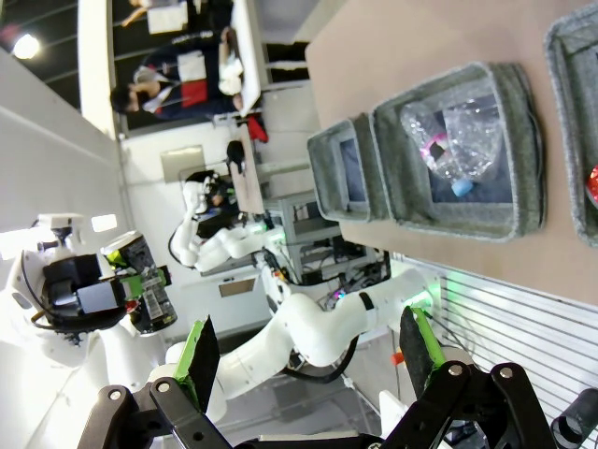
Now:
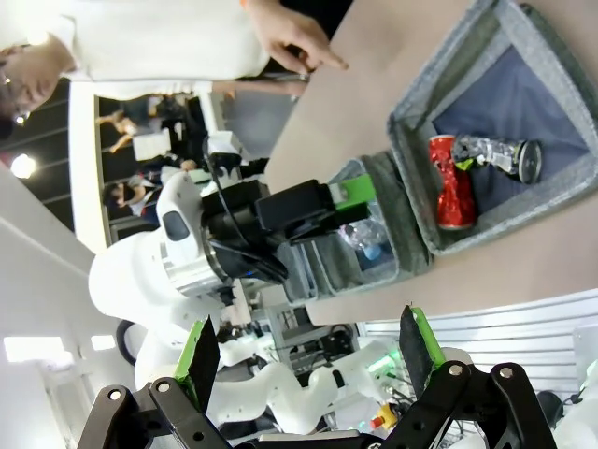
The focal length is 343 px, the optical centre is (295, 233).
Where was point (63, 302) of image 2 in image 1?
[64, 185]
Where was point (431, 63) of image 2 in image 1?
out of view
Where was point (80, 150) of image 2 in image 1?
[90, 25]
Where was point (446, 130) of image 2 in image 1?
out of view
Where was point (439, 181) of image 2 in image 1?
[590, 134]
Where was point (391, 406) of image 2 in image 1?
hidden
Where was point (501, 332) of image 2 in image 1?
[573, 311]
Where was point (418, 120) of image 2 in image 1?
[583, 45]
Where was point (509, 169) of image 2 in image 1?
out of view
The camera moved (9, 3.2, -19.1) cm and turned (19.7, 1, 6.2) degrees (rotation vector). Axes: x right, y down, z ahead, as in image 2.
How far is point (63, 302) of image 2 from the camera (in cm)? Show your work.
Match in image 1: (64, 185)
Lens distortion: too large to triangulate
Depth by eye ≈ 289.1 cm
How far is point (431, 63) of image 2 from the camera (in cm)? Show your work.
Match in image 1: out of view, so can't triangulate
Depth by eye ≈ 36.0 cm
